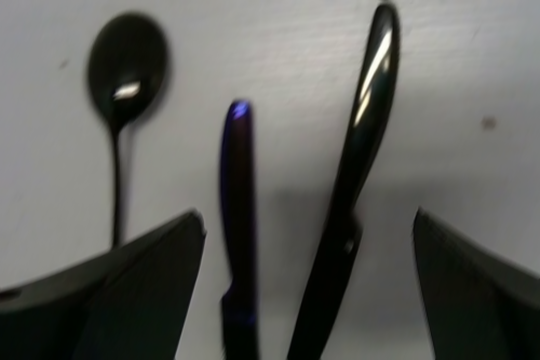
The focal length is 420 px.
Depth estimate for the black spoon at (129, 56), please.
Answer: 7.8 in
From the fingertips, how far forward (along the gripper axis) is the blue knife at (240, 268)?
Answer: 0.8 in
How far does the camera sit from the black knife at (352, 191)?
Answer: 8.0 in
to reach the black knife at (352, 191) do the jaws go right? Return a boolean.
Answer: true
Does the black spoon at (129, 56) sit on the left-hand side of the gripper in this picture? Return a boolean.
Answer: true
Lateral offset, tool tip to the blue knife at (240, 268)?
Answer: left by 1.5 in
